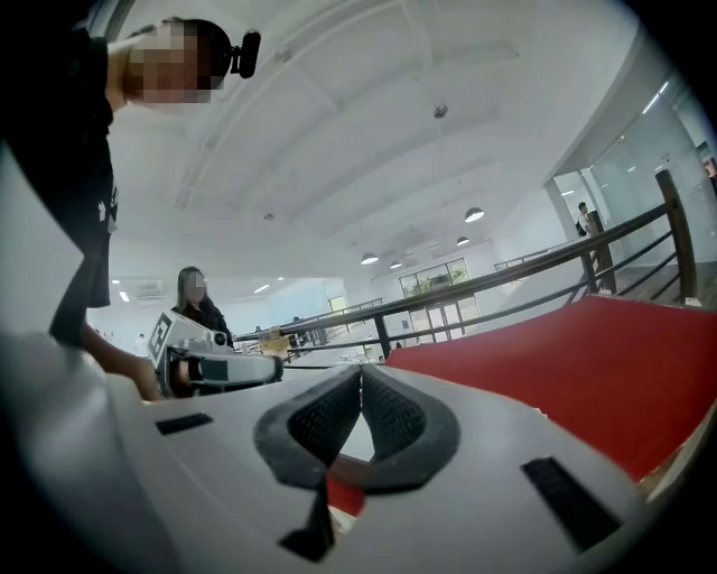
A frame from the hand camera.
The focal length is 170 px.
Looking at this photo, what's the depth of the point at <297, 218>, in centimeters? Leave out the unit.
429
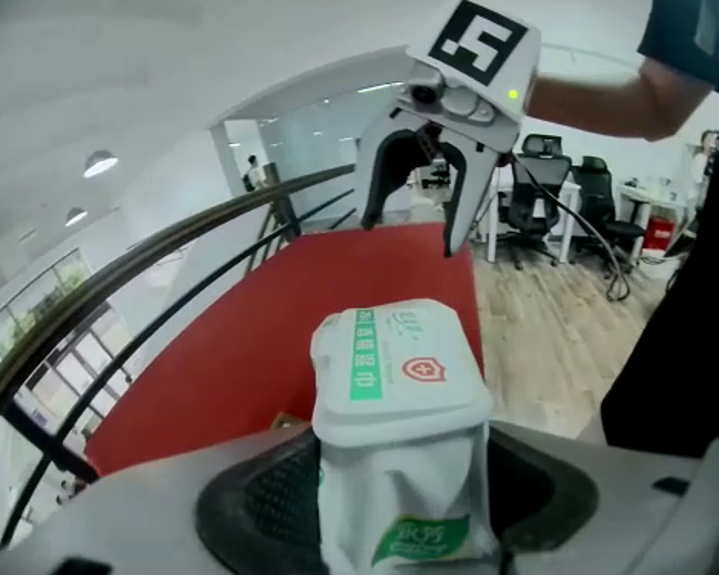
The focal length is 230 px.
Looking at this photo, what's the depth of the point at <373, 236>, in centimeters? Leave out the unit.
94
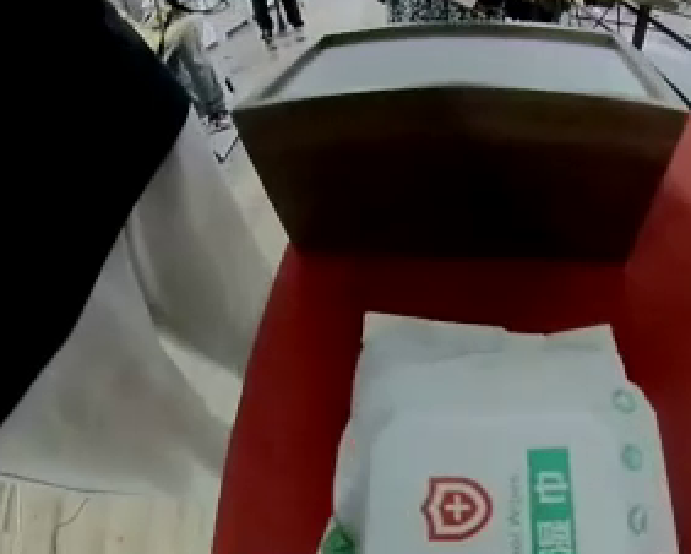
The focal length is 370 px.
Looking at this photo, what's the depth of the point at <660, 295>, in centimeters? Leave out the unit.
17
